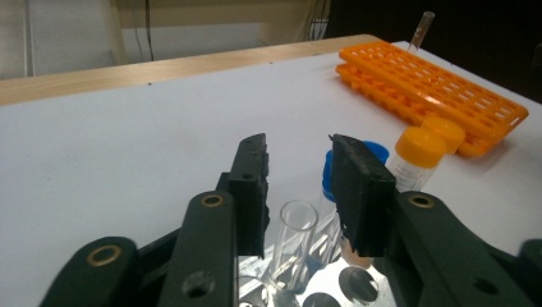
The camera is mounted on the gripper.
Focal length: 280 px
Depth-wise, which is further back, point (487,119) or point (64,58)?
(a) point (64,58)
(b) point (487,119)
(a) point (64,58)
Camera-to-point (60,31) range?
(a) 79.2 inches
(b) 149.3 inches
(a) 79.2 inches
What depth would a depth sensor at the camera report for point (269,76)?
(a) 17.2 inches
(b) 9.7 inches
(a) 17.2 inches
